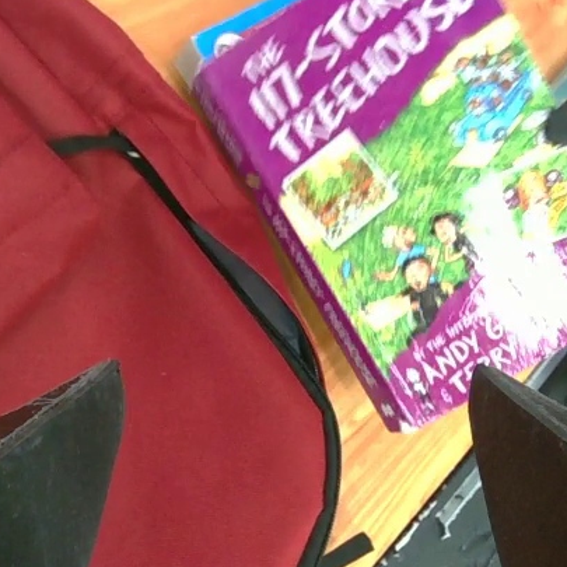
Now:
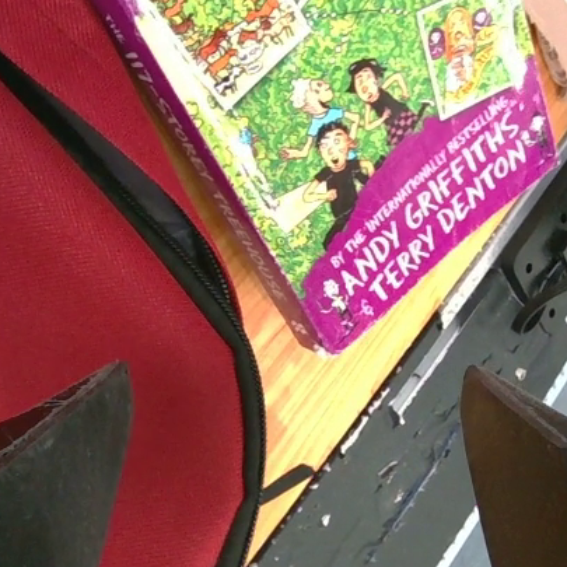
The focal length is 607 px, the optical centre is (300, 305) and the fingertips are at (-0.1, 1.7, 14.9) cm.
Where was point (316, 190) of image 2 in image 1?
[401, 302]
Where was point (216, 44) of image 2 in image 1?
[328, 209]
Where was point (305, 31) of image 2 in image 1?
[394, 197]
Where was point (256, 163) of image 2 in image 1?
[354, 282]
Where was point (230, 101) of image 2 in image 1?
[336, 243]
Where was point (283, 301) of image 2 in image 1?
[373, 386]
